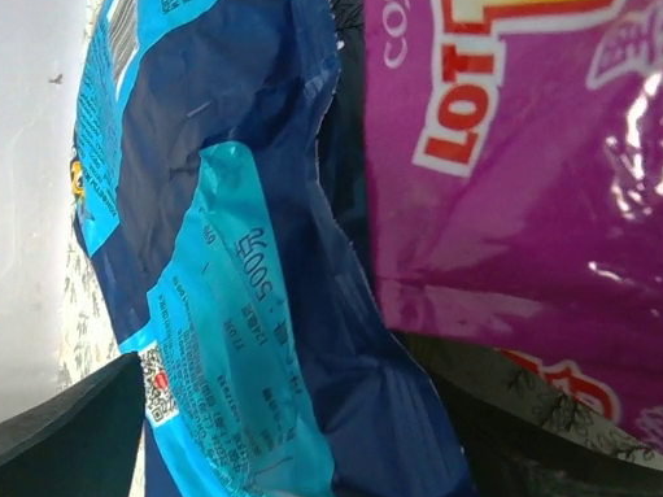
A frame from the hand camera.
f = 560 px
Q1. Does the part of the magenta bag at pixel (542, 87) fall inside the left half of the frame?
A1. no

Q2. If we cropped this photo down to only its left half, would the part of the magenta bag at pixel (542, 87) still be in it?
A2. no

